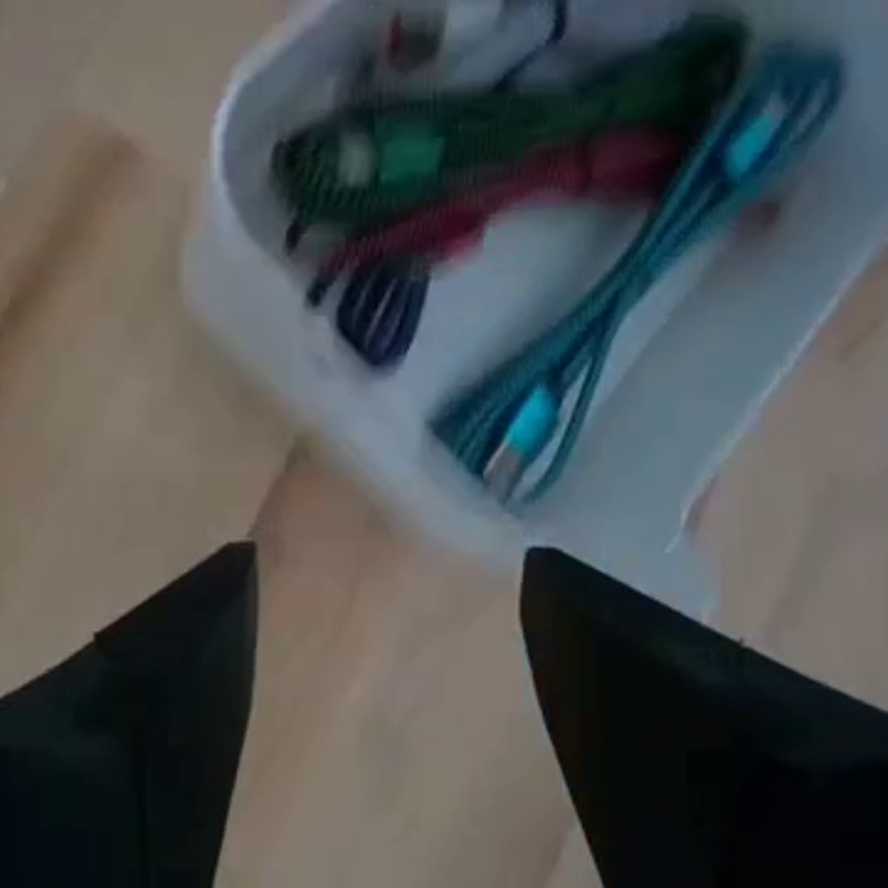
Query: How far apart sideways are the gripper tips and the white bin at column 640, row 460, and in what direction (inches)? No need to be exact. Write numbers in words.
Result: Right by three inches
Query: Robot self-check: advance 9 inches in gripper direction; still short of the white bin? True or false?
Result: False
